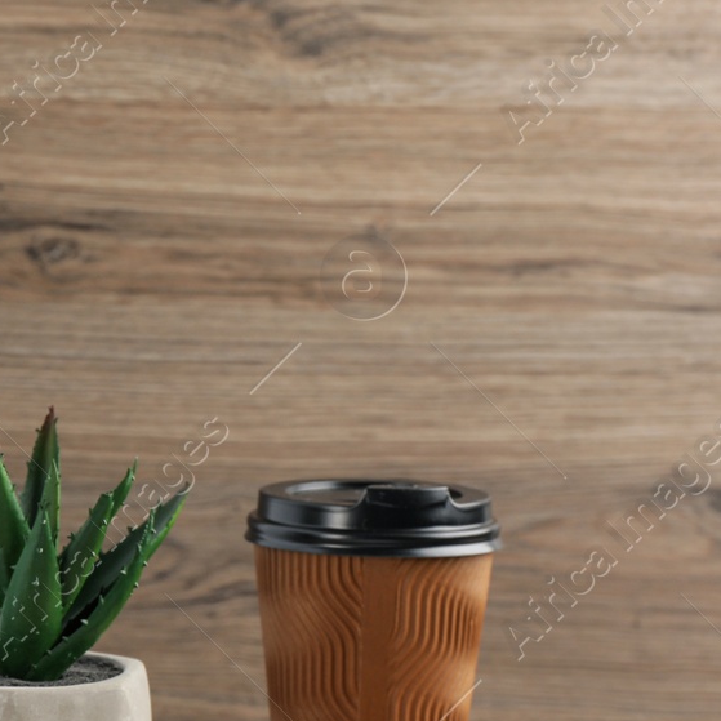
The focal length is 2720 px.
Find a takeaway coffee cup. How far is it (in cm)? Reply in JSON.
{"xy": [369, 645], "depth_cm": 89.5}
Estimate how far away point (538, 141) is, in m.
1.072
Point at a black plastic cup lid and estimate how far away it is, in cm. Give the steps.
Pixel: (374, 519)
Endpoints: (250, 515), (498, 523)
Size in the image = sqrt((498 - 250)^2 + (523 - 515)^2) = 248 px
True size ≈ 8.1 cm
Distance from the camera = focal length * true size / size in the image = 2720 * 8.1 / 248 = 88.8 cm
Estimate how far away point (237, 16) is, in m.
1.058
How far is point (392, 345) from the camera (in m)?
1.086
